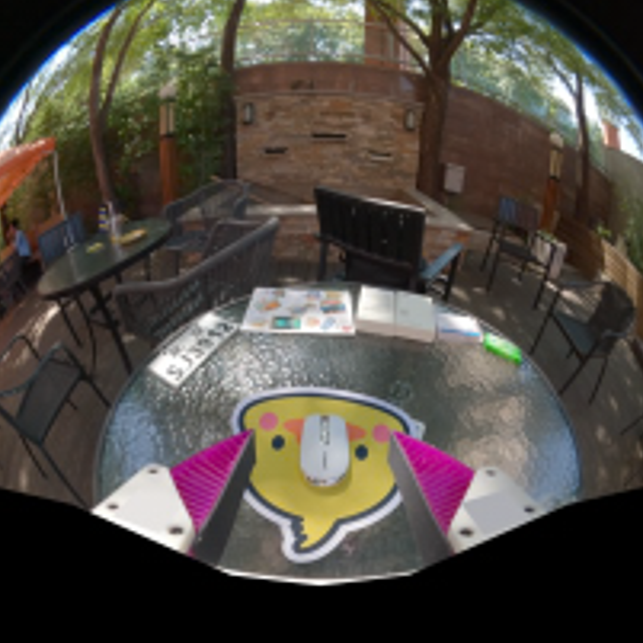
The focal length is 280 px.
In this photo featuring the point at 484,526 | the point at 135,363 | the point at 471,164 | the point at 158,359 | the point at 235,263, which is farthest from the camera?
the point at 471,164

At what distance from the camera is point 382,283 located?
1.129 meters

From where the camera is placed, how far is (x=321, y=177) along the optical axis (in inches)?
144.27

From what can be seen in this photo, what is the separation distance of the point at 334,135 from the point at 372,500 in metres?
4.085

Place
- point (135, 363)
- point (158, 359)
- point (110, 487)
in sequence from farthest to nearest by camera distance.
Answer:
1. point (135, 363)
2. point (158, 359)
3. point (110, 487)

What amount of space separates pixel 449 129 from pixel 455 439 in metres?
4.698

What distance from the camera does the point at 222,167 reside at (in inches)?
128.46

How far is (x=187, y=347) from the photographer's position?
1.514 ft

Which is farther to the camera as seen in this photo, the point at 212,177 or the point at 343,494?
the point at 212,177

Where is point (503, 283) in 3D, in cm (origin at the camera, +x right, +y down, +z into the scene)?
(185.8, -40.9, 239.8)

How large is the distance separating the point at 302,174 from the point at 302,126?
74.8 cm

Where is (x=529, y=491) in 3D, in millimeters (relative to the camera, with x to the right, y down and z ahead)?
(294, 234, 247)

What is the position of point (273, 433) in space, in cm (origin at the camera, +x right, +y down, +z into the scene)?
(-6.2, 14.5, 34.0)

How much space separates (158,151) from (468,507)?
4250mm

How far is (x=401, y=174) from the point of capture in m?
3.590

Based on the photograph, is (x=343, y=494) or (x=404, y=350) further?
(x=404, y=350)

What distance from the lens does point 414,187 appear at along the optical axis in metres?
3.693

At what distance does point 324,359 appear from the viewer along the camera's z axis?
45.5cm

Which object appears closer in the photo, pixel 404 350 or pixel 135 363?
pixel 404 350

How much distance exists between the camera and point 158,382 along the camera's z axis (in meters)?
0.393

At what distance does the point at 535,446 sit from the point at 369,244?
0.902m

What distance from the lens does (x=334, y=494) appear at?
277 millimetres

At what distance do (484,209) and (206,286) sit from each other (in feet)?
16.168
